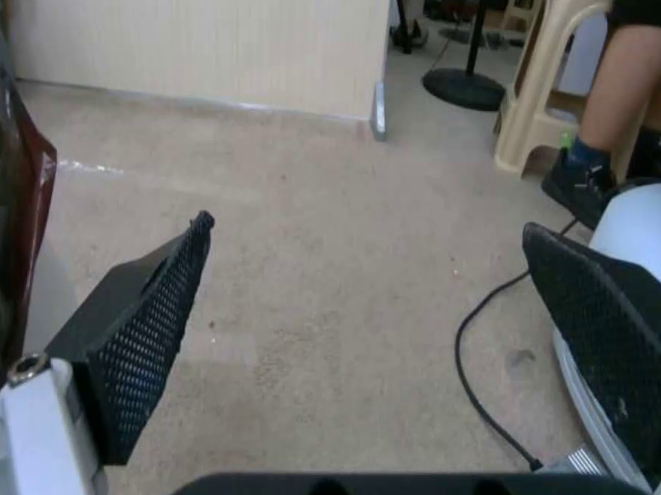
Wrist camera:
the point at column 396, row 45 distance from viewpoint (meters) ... 2.286
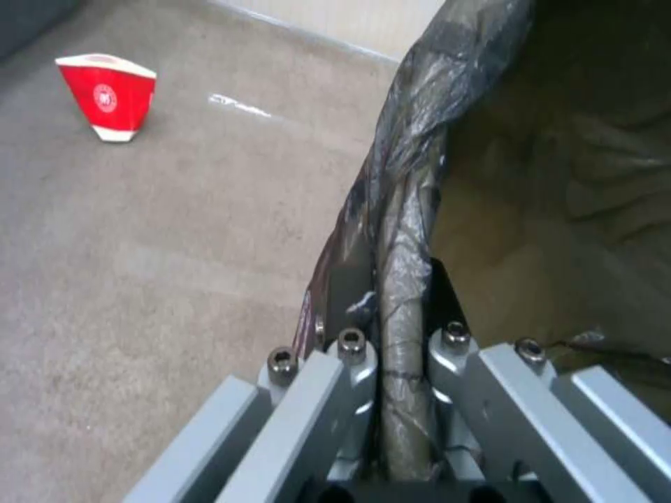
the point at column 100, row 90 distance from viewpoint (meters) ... 0.610
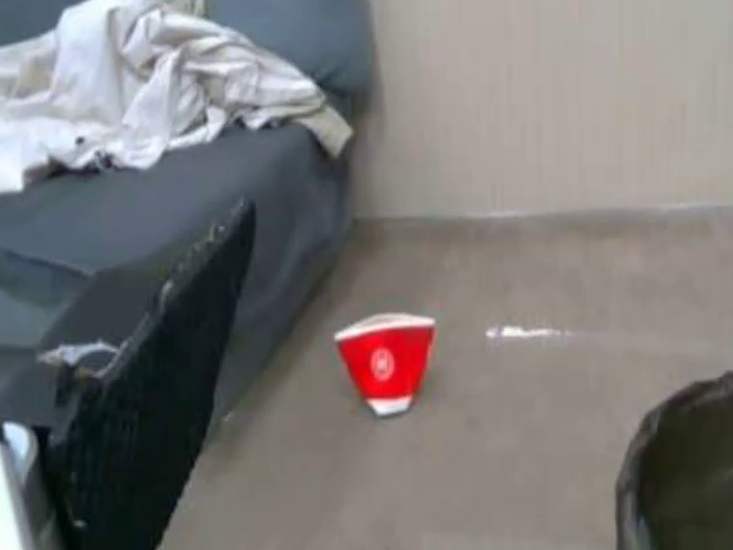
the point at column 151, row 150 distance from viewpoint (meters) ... 1.125
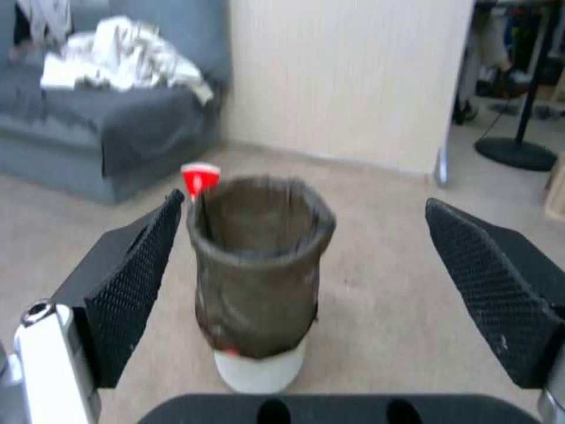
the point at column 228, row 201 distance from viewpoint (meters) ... 0.615
